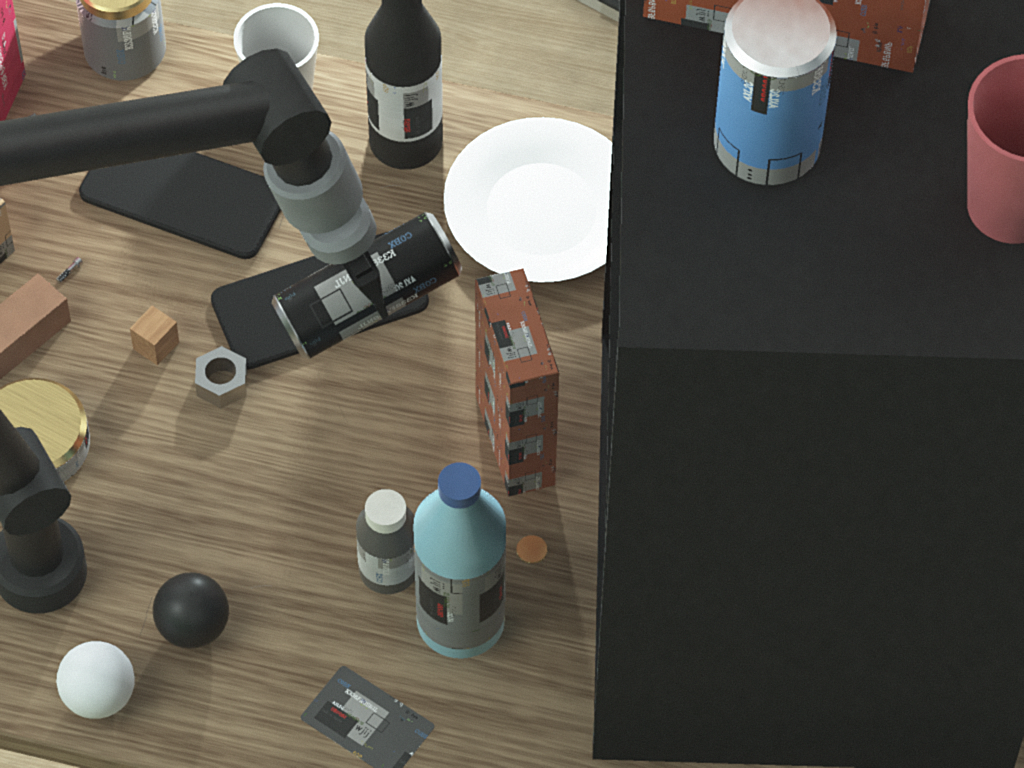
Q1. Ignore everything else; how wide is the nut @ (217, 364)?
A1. 0.04 meters, roughly.

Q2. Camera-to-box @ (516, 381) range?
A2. 2.66 meters, roughly.

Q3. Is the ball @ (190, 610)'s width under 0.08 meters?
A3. Yes

